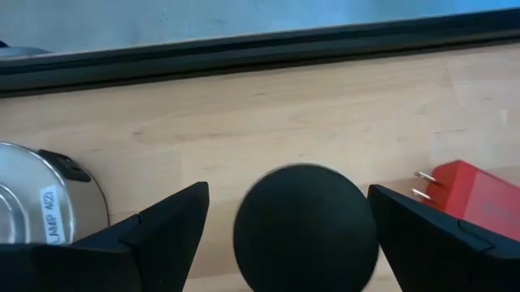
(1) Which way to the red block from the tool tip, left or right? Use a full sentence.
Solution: To center on the red block, the arm must translate right.
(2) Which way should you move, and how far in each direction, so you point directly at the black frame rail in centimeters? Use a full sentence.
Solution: Relative to where the gripper currently aims, the black frame rail lies 1.2 centimeters to the left and 5.6 centimeters up.
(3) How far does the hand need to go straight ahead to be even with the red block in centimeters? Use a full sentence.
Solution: Looking down the gripper's axis, the fingertips are behind the red block by 3.8 centimeters.
